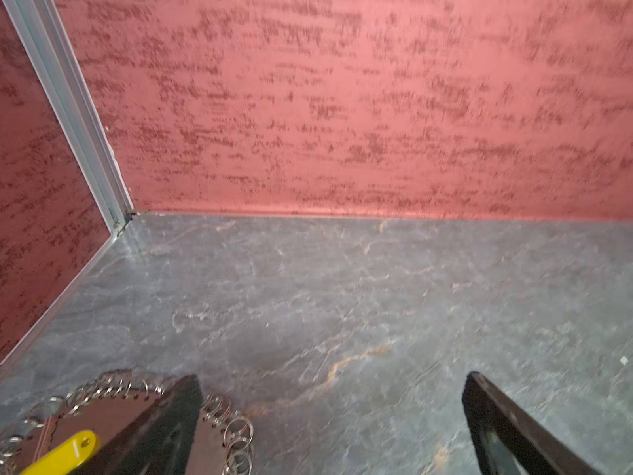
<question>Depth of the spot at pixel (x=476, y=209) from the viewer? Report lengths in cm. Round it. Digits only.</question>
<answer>54</answer>
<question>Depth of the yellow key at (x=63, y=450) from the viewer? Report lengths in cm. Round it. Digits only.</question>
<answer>22</answer>
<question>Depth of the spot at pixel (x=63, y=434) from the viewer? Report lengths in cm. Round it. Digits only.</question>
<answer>23</answer>
